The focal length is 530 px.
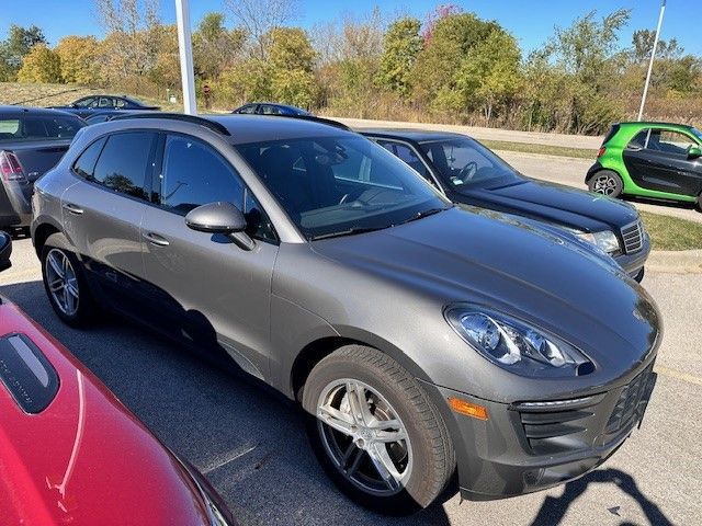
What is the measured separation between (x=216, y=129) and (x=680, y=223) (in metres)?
7.56

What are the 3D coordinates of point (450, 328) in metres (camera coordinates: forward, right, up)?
(2.10, 0.40, -0.26)

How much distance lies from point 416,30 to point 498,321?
159ft

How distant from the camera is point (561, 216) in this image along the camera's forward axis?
4.91m

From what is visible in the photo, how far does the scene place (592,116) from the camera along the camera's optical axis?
30.2 metres

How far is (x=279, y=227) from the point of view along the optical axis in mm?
2684

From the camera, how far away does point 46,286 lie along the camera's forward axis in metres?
4.57

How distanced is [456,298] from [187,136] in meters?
2.04

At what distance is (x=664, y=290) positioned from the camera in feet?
18.1

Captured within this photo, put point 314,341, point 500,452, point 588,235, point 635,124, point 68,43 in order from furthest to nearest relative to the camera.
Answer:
point 68,43
point 635,124
point 588,235
point 314,341
point 500,452

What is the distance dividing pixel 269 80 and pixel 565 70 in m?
24.5

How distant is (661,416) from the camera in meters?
3.28

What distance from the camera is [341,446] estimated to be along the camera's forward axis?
8.45 ft

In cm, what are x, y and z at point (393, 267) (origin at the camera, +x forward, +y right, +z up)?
(243, 19, -2)

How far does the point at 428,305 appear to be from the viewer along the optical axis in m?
2.18

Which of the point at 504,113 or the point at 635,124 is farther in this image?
the point at 504,113

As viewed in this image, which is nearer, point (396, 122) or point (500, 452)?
point (500, 452)

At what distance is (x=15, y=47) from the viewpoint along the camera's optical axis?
75.1 m

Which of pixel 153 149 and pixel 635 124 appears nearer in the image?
pixel 153 149

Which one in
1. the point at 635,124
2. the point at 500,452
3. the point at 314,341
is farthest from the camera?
the point at 635,124

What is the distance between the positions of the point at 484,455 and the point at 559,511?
2.41ft

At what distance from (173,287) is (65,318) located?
177 cm

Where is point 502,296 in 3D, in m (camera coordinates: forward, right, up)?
(2.32, 0.67, -0.15)
